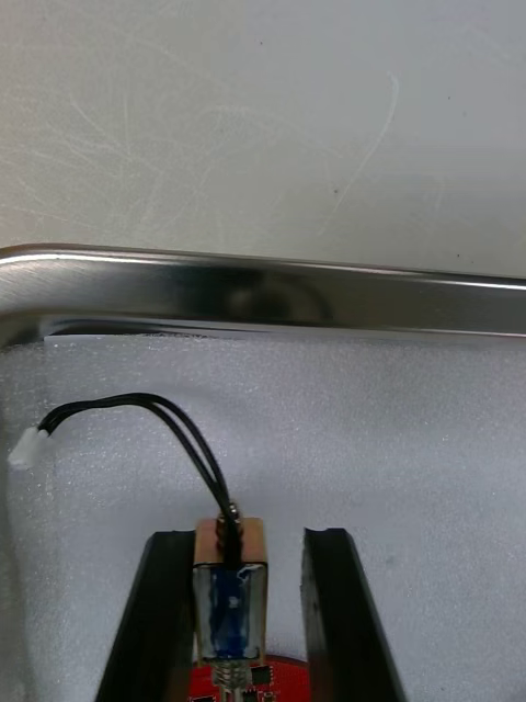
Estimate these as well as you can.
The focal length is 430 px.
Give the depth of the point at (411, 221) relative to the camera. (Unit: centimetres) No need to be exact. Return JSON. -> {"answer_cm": 11}
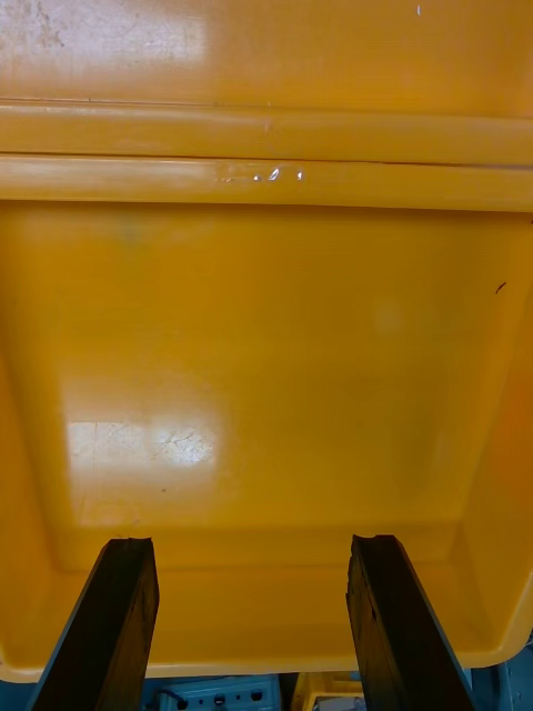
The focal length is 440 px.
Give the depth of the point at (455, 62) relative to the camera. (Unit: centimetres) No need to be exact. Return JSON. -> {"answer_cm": 20}
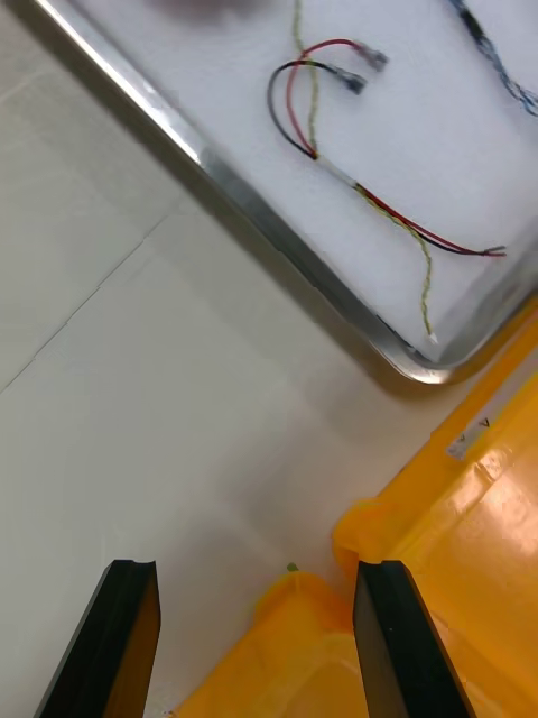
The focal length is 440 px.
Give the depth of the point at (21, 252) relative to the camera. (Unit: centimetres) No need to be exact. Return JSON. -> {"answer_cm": 22}
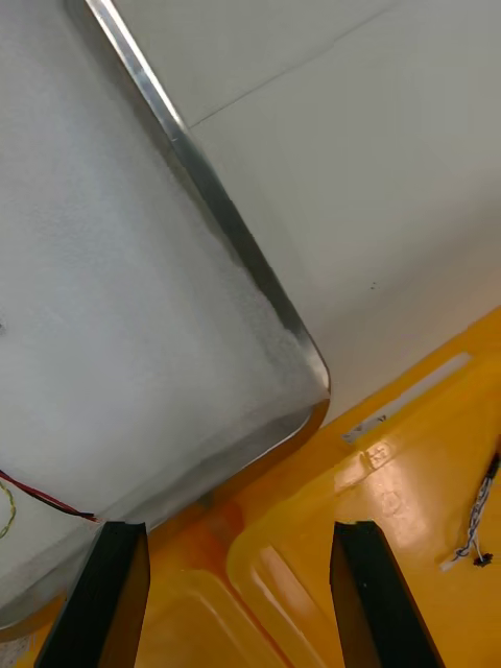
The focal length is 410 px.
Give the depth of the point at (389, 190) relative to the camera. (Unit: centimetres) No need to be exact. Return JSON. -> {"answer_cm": 26}
